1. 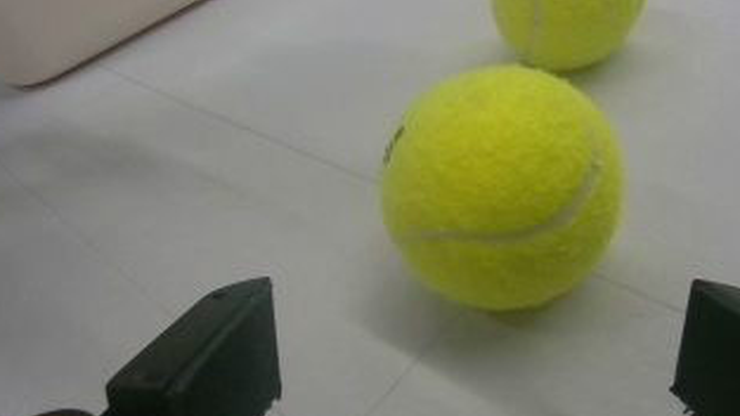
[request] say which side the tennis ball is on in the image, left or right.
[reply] right
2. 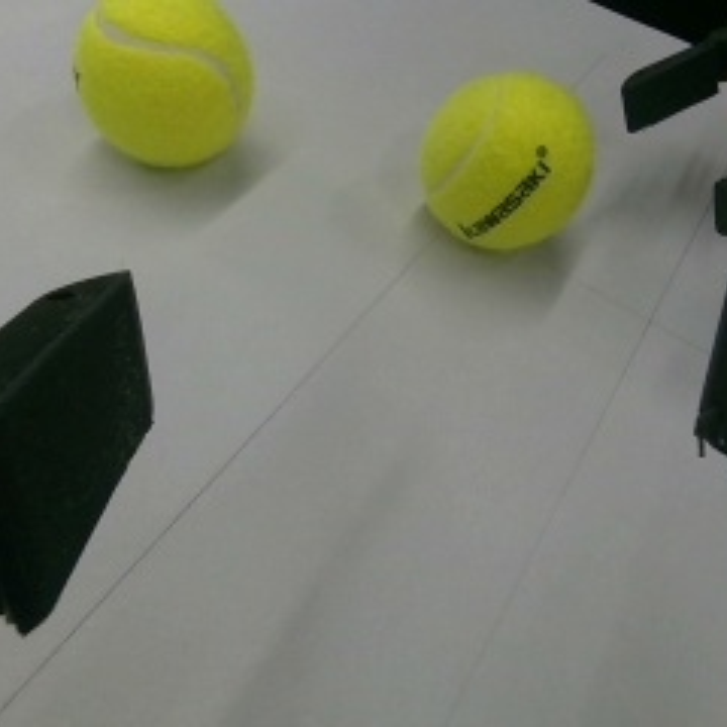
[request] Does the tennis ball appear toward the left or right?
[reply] right
